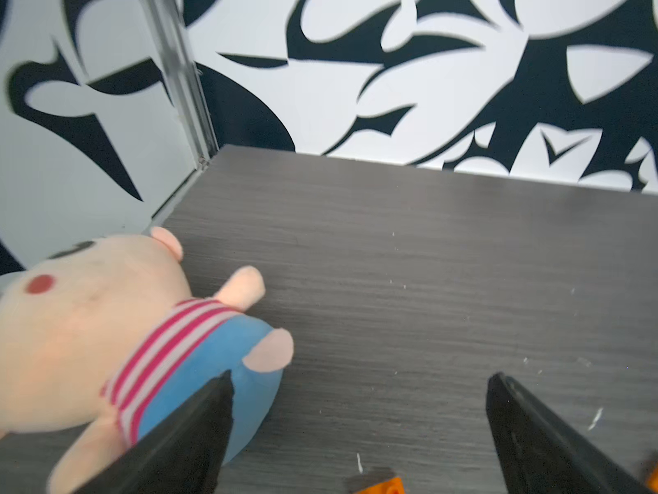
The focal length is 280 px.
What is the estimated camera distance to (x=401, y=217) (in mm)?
368

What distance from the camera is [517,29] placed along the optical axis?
13.52 inches

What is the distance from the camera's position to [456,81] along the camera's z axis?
1.294ft

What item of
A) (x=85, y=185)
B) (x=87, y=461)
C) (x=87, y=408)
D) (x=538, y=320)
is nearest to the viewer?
(x=87, y=461)

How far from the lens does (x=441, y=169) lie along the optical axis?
1.509 feet

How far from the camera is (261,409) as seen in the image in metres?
0.17

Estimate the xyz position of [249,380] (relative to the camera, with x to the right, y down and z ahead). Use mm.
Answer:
(-44, 70, 163)

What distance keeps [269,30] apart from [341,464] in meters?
0.48

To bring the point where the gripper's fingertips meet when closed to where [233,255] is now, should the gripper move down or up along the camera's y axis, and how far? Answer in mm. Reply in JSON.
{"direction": "up", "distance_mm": 40}

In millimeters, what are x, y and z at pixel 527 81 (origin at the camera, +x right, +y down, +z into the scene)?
(298, -231, 378)

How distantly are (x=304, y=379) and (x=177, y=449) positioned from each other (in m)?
0.16

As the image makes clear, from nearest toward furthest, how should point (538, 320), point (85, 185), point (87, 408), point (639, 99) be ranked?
point (87, 408)
point (538, 320)
point (85, 185)
point (639, 99)

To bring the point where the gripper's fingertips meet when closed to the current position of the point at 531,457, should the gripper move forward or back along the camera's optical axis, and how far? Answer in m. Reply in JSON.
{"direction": "back", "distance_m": 0.025}

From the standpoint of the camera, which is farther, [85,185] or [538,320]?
[85,185]

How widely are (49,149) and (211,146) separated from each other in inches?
9.32

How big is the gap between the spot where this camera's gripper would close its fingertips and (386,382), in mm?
141

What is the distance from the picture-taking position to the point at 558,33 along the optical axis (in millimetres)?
338

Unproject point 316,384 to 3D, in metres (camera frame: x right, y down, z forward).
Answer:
(-0.009, 0.100, 0.220)

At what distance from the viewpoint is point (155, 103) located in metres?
0.41

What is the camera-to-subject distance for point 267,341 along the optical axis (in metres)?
0.18

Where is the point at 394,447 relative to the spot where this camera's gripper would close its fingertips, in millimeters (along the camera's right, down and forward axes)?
(37, 83, 95)

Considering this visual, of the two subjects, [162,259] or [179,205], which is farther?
[179,205]

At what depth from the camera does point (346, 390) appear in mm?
217

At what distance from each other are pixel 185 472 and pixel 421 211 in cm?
35.9

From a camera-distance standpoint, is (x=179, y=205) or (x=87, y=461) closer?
(x=87, y=461)

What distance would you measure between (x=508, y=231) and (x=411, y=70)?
10.25 inches

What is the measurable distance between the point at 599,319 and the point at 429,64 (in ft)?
1.21
